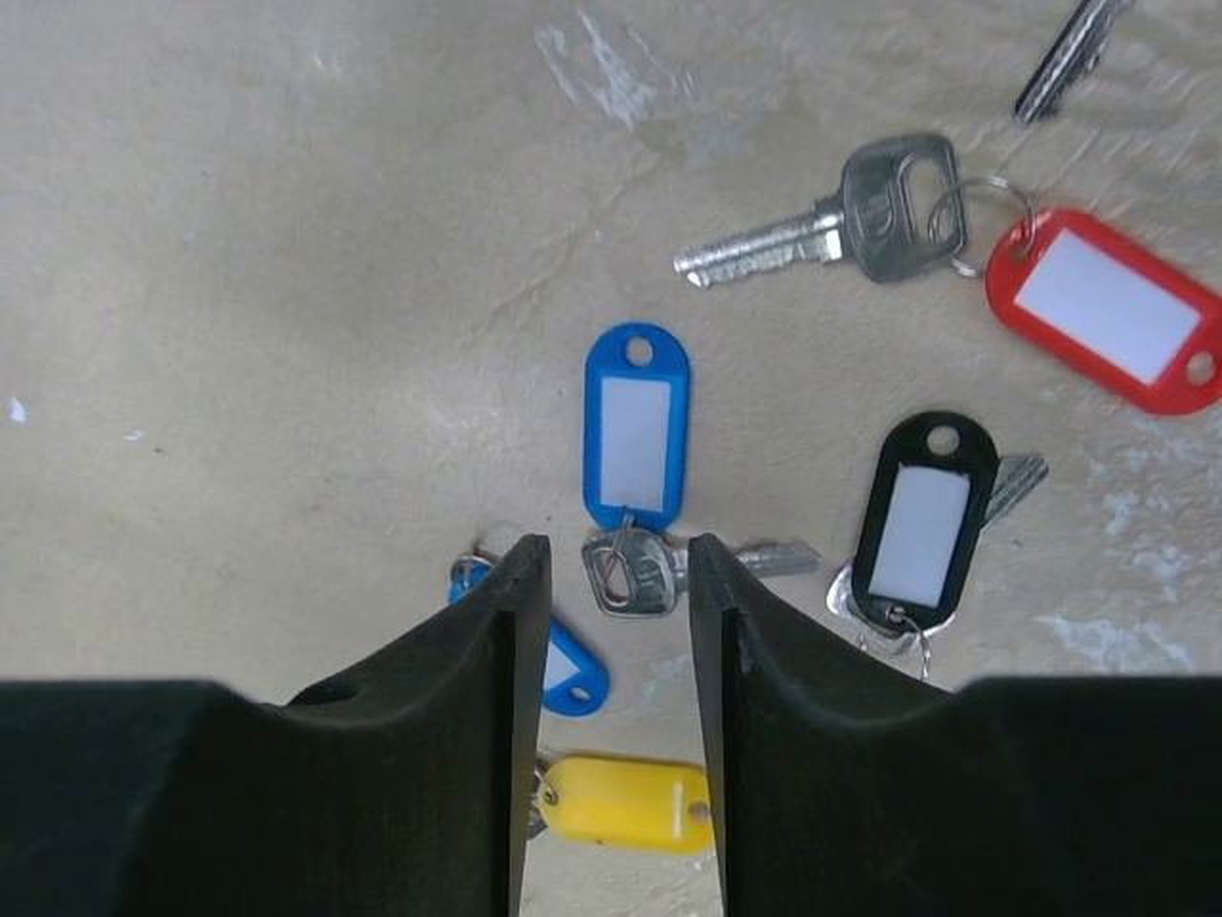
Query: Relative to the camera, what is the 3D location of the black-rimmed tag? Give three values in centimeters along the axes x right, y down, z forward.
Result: (6.2, 0.2, 14.8)
